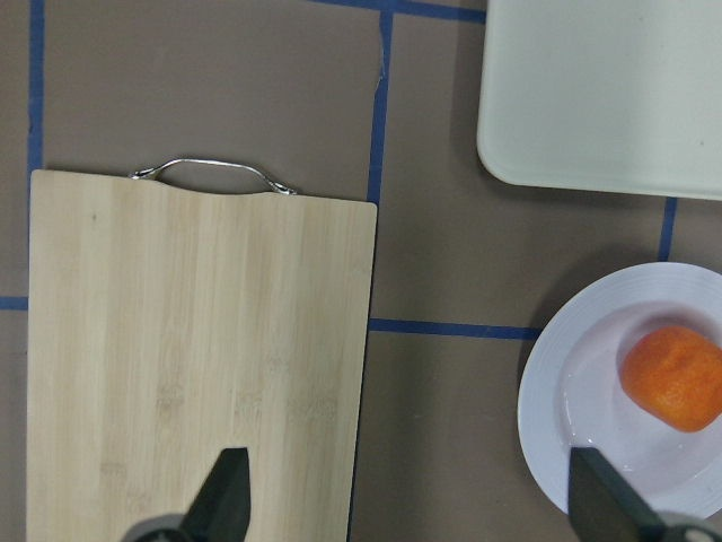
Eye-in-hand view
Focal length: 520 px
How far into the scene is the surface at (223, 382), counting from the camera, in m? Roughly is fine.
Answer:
0.39m.
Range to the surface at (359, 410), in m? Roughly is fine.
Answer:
0.42m.
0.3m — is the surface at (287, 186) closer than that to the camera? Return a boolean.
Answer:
False
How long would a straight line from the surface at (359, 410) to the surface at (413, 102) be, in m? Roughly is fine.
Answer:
0.24m.
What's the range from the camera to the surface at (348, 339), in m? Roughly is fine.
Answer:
0.40m.
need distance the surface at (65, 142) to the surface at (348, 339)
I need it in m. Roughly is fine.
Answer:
0.25m.
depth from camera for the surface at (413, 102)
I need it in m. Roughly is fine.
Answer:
0.39m.
